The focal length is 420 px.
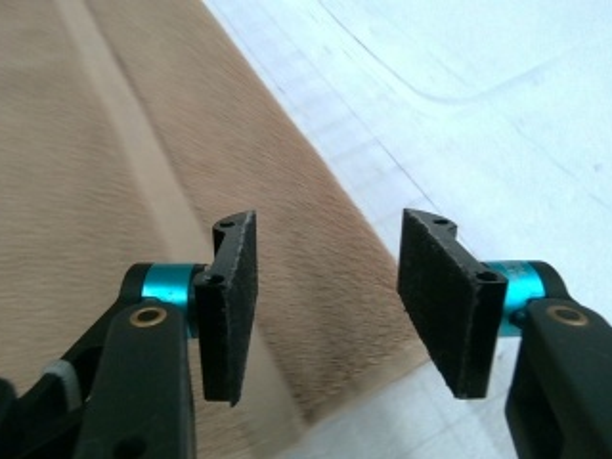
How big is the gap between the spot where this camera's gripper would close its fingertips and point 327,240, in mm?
59

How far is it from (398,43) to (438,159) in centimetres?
8.4

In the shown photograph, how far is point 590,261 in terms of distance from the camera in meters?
0.165

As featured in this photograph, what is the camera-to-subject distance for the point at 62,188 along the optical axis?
202 millimetres

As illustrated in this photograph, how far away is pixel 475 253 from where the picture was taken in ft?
0.557

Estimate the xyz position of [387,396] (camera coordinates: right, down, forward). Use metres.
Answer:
(0.028, 0.058, 0.145)

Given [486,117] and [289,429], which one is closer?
[289,429]

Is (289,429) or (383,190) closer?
(289,429)

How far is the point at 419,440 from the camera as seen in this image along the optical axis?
13.8cm

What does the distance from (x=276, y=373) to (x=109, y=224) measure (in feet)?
0.344

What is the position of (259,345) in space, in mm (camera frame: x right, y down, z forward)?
(-18, 43, 154)

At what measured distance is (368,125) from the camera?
206 millimetres

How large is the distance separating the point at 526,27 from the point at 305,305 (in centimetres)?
19.5

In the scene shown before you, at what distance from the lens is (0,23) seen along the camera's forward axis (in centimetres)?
28.2

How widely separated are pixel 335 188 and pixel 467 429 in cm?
10.3

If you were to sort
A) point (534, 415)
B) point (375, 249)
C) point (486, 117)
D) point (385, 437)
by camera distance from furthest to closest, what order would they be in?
point (486, 117) → point (375, 249) → point (385, 437) → point (534, 415)

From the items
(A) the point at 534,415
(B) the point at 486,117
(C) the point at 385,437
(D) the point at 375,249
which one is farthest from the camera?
(B) the point at 486,117

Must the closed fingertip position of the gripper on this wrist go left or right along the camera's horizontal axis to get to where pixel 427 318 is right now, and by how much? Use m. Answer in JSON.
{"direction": "right", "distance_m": 0.023}

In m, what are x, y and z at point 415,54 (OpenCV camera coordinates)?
(0.059, -0.095, 0.228)

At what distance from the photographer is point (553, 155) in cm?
18.9

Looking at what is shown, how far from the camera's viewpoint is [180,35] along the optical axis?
24.9cm

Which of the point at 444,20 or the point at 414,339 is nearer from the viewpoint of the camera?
the point at 414,339

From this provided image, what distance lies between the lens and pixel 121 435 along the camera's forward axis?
4.6 cm

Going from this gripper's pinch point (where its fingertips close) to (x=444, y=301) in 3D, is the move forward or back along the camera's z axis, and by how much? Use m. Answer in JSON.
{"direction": "back", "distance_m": 0.027}

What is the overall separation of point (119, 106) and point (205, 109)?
0.175ft

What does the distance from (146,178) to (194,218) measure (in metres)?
0.037

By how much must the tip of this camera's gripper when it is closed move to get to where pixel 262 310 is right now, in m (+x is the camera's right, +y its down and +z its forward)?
(-0.020, 0.025, 0.047)
